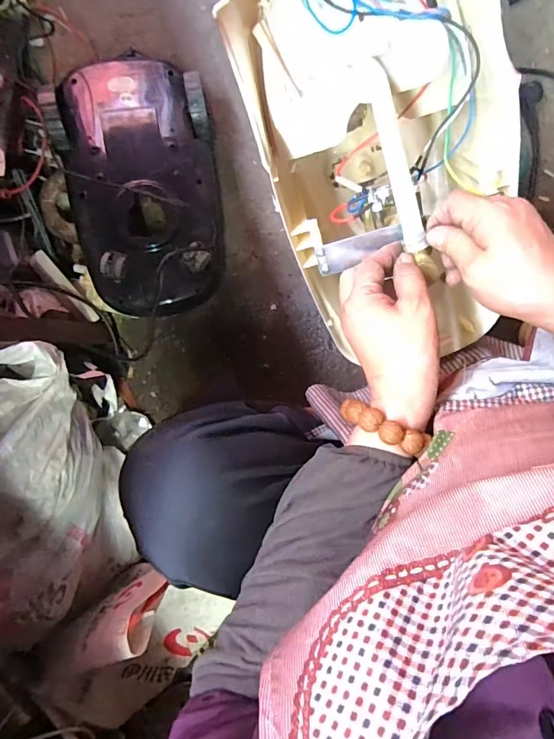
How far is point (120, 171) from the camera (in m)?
0.626
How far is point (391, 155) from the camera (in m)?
0.358
